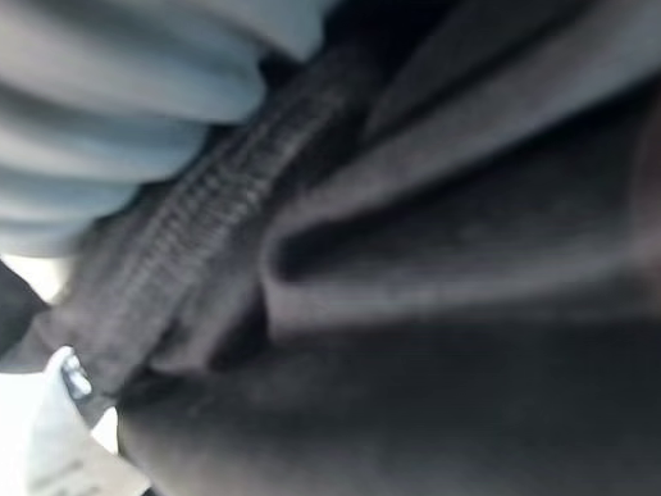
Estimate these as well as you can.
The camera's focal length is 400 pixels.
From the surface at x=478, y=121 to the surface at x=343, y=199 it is 2.0 cm.
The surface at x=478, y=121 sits 5.2 cm from the camera.
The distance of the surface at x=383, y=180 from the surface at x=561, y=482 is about 4.0 cm.
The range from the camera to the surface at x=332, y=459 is 5.2 cm.
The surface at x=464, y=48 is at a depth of 5.7 cm.
